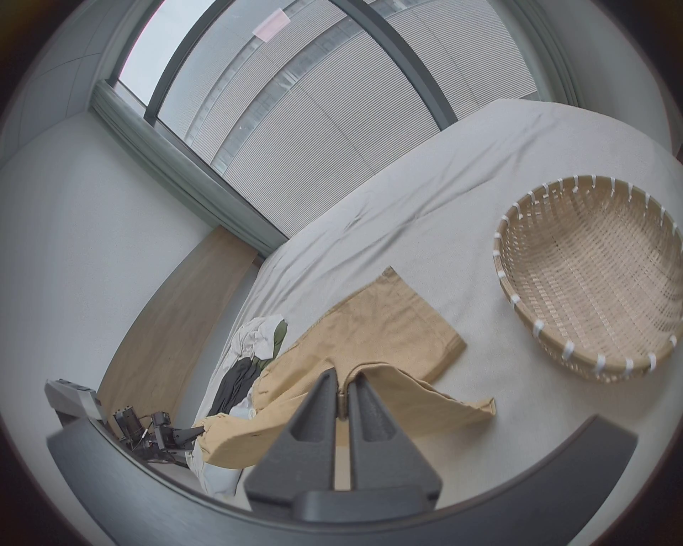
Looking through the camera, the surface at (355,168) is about 108.5 cm away.
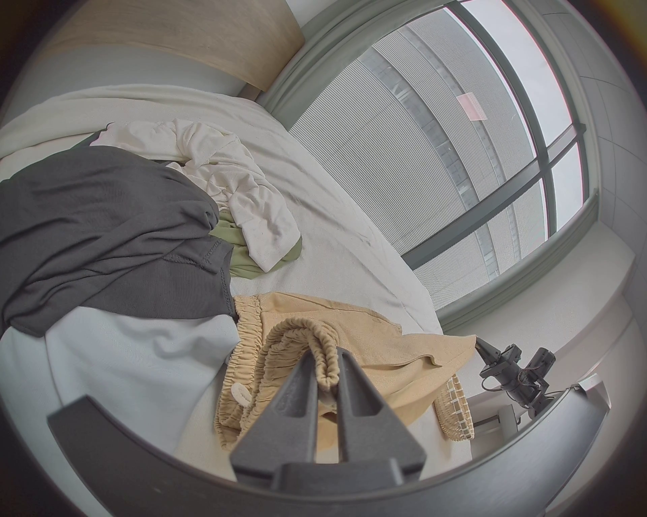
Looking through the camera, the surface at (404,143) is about 94.4 cm away.
